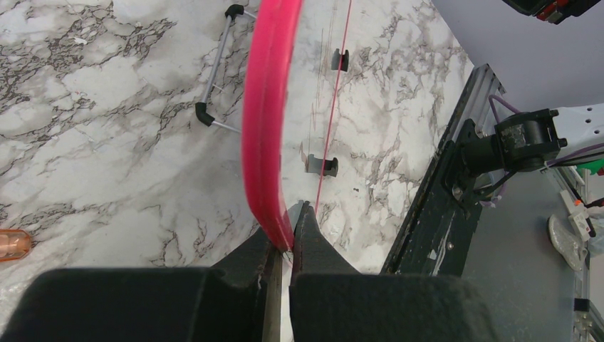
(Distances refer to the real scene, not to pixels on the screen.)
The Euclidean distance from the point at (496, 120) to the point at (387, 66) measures 35.0 centimetres.
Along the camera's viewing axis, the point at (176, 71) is 30.8 centimetres out.
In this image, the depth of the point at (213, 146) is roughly 31.1 centimetres.
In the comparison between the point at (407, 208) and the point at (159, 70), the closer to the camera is the point at (159, 70).
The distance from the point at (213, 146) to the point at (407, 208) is 29.6 centimetres.
